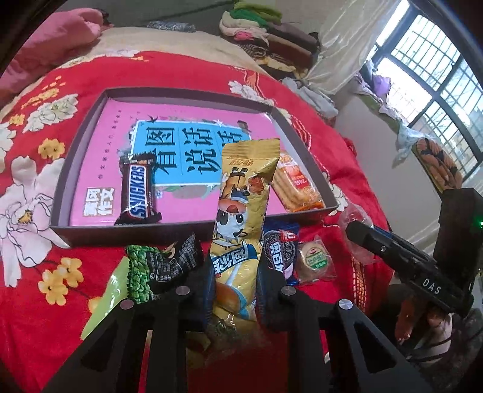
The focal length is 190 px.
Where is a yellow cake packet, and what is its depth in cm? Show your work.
Position in the image: (249, 164)
Opposite edges: (215, 221), (261, 228)
Apparent size = √((261 - 215)² + (228 - 221)²) = 47 px
Physical size ≈ 2.4 cm
Distance = focal length × physical size / apparent size = 190 × 2.4 / 47 = 9.7 cm
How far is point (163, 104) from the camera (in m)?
0.24
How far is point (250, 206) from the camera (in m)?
0.09
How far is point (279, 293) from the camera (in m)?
0.08
